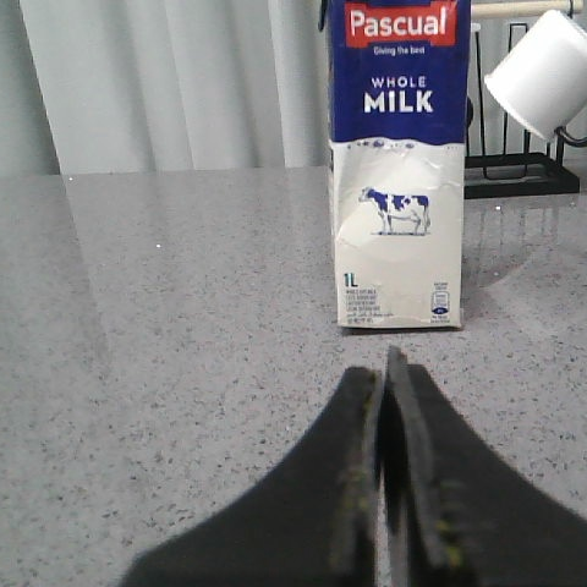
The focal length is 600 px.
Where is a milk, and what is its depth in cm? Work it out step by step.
Position in the image: (399, 51)
Opposite edges: (330, 163), (462, 163)
Apparent size = 462 - 330 = 132 px
True size: about 7.0 cm
Depth = focal length * true size / apparent size = 600 * 7.0 / 132 = 31.8 cm
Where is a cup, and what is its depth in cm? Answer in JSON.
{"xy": [557, 66], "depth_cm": 52.9}
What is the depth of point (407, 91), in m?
0.307
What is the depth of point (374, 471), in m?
0.082
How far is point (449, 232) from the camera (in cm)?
33.2
